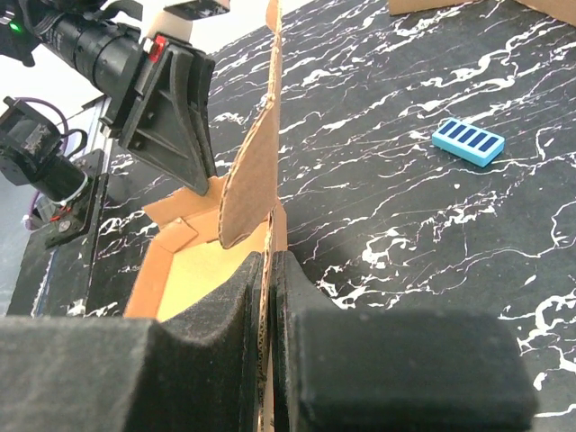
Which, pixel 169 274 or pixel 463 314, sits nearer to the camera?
pixel 463 314

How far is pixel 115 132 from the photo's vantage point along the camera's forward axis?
30.5 cm

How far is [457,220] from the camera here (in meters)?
0.300

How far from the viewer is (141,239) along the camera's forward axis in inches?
17.13

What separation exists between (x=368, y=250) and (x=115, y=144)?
50.6 cm

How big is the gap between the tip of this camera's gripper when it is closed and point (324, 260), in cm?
18.1

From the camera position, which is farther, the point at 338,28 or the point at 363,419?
the point at 338,28

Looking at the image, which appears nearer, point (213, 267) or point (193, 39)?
point (213, 267)

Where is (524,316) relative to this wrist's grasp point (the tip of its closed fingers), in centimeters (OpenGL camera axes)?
(17.0, -5.0, -9.1)

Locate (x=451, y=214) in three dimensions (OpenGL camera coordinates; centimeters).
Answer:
(14.1, 0.4, -30.6)

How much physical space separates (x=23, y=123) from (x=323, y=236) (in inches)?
16.46

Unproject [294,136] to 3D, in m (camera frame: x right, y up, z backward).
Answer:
(0.008, 0.105, -0.447)

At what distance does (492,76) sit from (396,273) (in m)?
0.260

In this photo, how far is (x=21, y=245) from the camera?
530mm

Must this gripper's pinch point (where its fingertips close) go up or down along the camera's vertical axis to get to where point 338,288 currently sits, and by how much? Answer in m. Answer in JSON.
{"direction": "down", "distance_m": 0.042}

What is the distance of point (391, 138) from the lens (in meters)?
0.386

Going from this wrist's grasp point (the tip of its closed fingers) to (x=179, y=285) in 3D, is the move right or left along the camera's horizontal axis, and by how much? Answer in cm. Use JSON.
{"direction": "left", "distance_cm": 9.8}

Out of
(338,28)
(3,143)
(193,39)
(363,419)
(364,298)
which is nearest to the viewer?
(363,419)

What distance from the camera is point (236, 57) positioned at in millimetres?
648

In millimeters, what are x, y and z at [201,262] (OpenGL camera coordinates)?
(-88, -43, -358)

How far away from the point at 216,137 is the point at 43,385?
0.506 m

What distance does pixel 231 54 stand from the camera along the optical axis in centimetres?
66.3

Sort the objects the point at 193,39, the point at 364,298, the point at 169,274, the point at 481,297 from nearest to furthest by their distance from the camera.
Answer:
the point at 481,297 < the point at 364,298 < the point at 169,274 < the point at 193,39

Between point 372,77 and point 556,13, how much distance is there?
0.213 metres

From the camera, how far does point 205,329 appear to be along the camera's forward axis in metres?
0.068

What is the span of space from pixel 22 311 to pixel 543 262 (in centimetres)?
55.5

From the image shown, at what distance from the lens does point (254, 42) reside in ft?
2.159
